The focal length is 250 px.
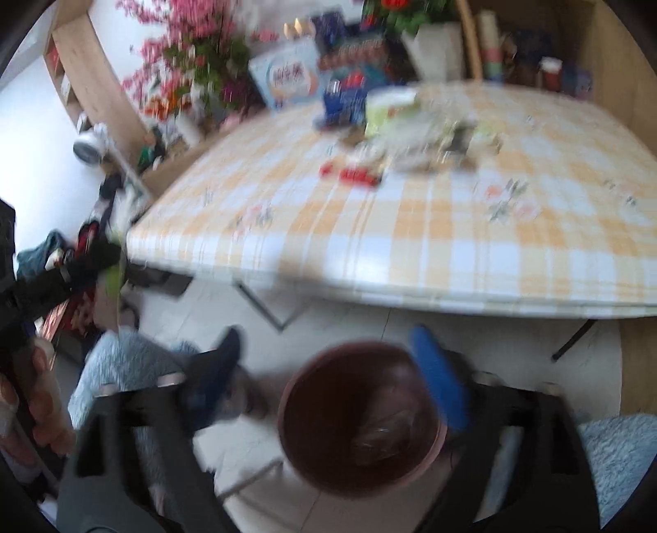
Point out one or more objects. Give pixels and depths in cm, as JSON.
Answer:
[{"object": "bin", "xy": [361, 414], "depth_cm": 50.8}]

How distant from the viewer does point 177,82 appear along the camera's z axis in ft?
1.985

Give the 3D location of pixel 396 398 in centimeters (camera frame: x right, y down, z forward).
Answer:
(15.4, 31.0, 50.4)

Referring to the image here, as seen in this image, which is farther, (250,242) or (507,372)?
(507,372)

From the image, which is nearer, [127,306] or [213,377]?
[213,377]

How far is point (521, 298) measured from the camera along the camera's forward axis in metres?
0.147

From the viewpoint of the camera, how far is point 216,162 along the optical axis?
539 mm

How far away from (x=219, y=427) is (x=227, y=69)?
144.2 cm

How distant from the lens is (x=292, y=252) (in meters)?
0.242

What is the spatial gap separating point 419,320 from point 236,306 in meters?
0.646

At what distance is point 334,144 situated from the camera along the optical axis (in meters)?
0.364

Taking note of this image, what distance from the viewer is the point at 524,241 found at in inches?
6.20

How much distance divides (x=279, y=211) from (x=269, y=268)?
0.249 feet

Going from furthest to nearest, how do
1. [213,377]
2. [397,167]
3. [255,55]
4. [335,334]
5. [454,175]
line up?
[255,55] → [335,334] → [397,167] → [454,175] → [213,377]

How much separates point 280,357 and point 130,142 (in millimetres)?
1923

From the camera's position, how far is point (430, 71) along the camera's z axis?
0.485 metres

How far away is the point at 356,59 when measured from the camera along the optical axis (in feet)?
1.664

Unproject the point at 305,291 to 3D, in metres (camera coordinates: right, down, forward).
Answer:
(-0.022, 0.027, 0.240)
